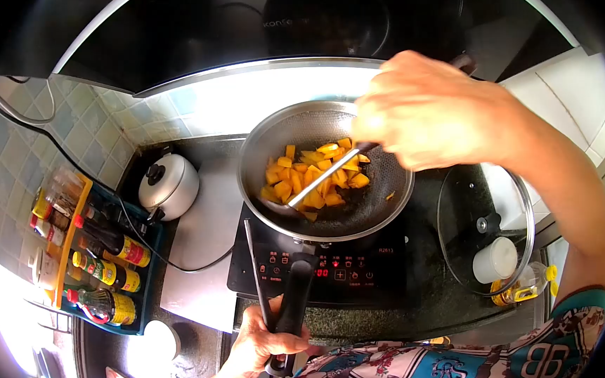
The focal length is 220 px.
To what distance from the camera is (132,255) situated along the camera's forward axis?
1.465 feet

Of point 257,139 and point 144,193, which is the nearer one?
point 257,139

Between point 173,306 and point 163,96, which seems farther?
point 163,96

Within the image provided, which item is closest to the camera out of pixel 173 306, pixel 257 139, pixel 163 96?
pixel 257 139

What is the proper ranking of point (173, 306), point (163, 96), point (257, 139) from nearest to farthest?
point (257, 139)
point (173, 306)
point (163, 96)

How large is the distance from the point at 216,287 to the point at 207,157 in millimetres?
426

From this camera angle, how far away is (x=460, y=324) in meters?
0.355

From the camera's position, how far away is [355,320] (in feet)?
1.385

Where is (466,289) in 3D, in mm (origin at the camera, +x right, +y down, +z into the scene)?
(442, 267, 407)

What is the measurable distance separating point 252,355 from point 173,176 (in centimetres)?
54.0

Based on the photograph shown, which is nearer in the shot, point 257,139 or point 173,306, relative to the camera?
point 257,139

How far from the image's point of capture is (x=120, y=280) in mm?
397

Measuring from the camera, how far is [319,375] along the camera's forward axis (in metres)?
0.198

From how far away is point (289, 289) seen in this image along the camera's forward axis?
0.232m

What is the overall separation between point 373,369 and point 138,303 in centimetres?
64.3

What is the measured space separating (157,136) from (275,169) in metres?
0.550

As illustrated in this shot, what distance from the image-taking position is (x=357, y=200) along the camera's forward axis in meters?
0.409

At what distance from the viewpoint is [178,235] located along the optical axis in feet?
1.849

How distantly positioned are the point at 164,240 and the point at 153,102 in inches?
17.09

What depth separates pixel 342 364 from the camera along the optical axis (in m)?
0.233

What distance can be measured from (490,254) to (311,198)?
47.1 centimetres

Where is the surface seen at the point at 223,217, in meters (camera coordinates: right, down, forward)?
(-0.232, 0.083, 0.600)

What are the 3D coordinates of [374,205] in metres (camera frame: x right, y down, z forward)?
(0.133, 0.031, 0.380)
